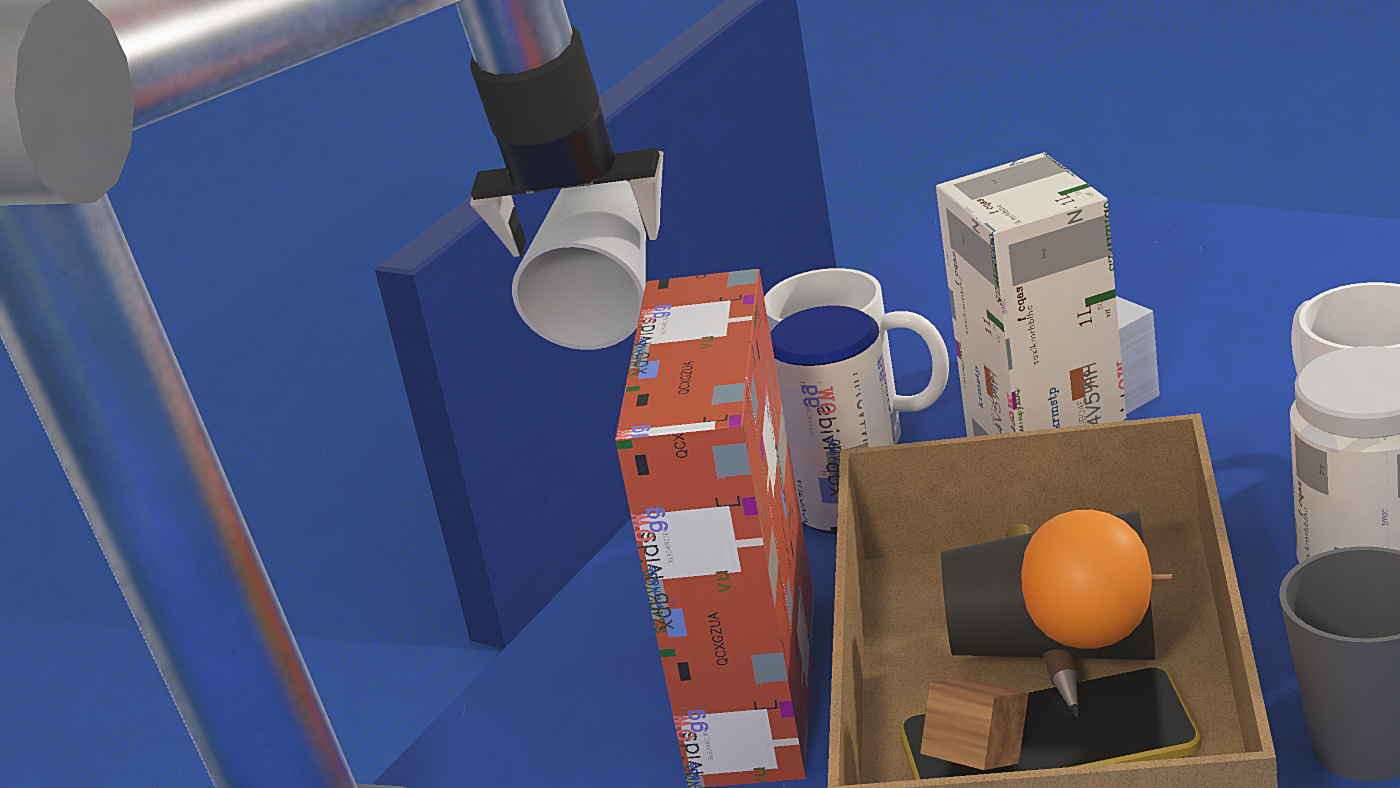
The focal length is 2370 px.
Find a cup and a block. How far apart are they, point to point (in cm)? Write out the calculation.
Cup: at (583, 279), depth ≈ 138.4 cm
Block: at (974, 723), depth ≈ 114.6 cm
Gap in the image plane ≈ 30.2 cm
Depth gap = 138.4 − 114.6 = 23.8 cm
Straight-line distance = √(gap in the image plane² + depth gap²) = √(30.2² + 23.8²) = 38.5 cm
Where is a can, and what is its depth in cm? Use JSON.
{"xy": [829, 400], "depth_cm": 134.8}
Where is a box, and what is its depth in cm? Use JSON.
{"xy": [719, 528], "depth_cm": 113.3}
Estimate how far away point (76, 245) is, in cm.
82.8
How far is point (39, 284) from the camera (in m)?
0.83
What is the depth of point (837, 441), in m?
1.36
